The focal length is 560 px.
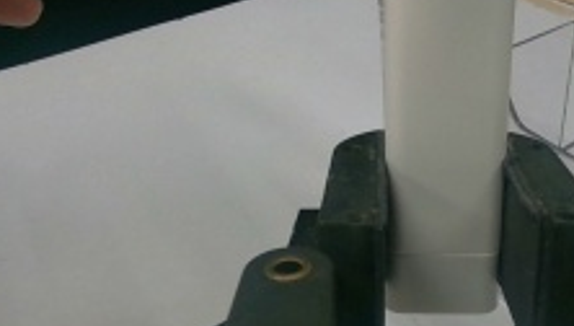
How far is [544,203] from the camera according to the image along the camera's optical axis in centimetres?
7.2

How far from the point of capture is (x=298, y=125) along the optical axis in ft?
1.151

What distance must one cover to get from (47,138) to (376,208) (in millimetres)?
349

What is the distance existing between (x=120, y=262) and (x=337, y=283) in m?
0.224

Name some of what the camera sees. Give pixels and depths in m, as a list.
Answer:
- white tube (446,32): 0.076 m

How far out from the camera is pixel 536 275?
0.071 meters

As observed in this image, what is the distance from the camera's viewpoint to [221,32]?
1.593 feet

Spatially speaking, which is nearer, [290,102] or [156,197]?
[156,197]

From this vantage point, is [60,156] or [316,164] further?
[60,156]

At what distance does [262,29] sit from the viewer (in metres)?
0.478

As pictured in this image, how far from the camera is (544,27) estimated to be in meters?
0.406

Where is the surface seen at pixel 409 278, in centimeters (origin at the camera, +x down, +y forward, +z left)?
(1.9, 8.9, -2.0)

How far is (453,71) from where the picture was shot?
3.05 inches

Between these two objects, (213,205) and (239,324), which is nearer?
(239,324)

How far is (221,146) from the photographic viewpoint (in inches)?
13.66

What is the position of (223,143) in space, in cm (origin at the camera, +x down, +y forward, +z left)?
(-1.2, 34.8, 3.6)

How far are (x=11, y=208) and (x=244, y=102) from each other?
14.4cm

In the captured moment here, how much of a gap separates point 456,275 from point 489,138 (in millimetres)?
23
